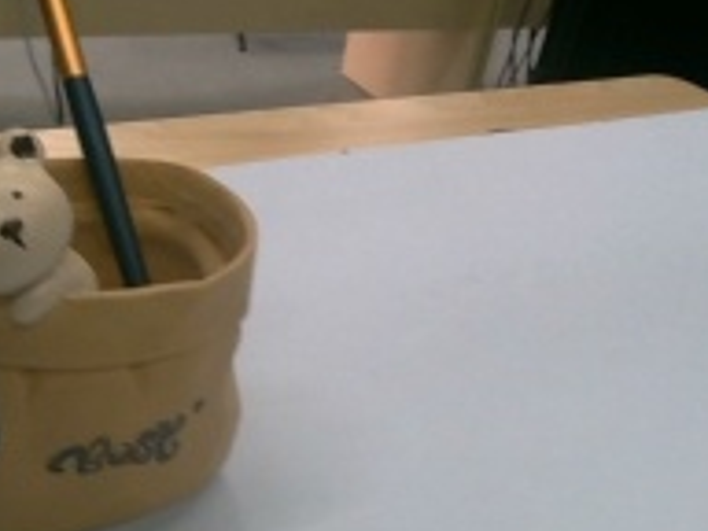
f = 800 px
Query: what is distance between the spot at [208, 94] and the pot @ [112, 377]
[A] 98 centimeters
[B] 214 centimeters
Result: [B]
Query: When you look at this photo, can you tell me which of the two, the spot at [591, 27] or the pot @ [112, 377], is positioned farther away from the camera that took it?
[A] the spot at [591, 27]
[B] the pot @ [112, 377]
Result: [A]
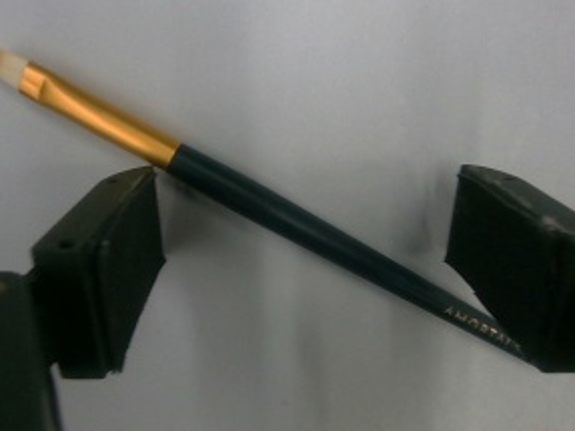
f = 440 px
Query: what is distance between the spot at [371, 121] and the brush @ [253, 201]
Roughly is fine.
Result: 3 centimeters
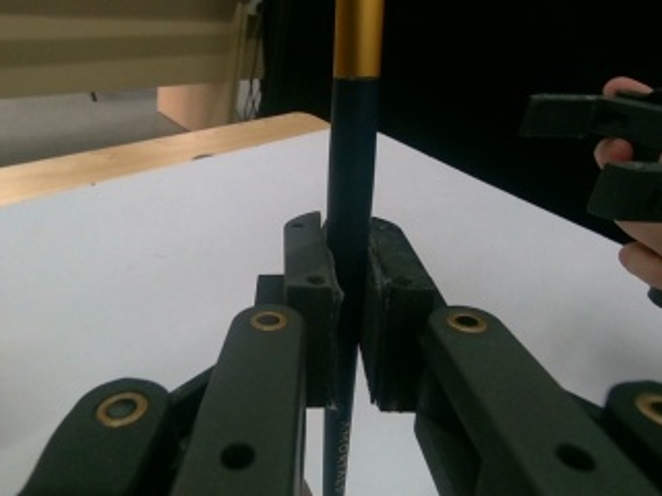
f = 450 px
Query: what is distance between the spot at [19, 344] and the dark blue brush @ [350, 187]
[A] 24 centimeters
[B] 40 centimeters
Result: [A]
